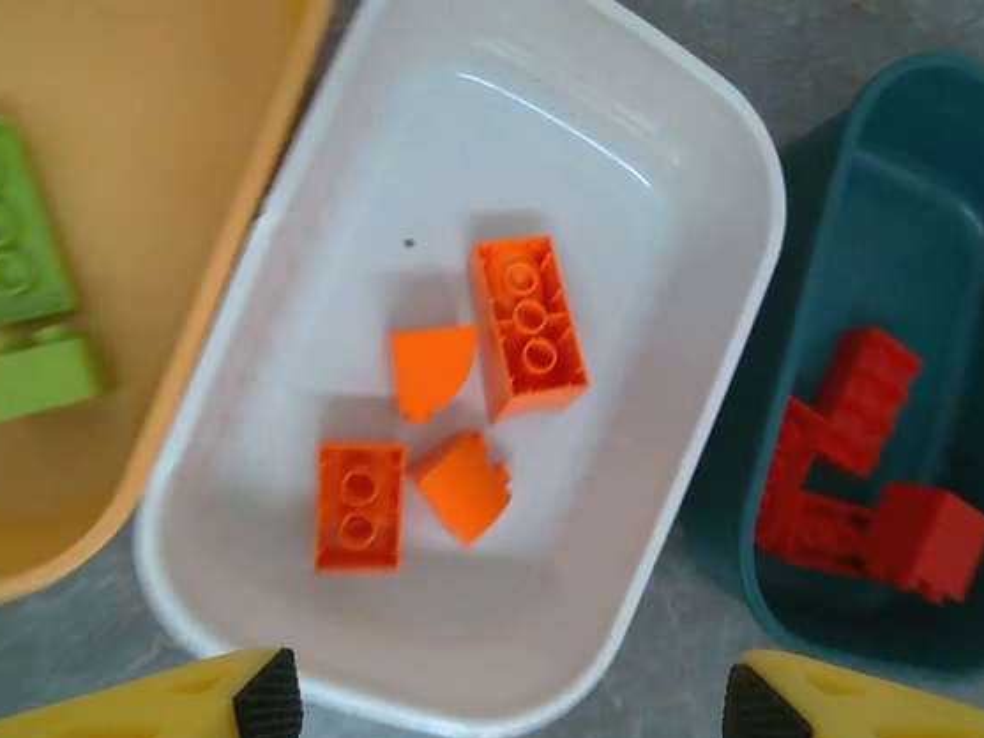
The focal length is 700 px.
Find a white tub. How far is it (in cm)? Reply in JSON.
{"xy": [530, 124], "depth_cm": 28.5}
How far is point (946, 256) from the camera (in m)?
0.35
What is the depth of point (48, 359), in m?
0.21
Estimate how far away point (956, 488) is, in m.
0.34
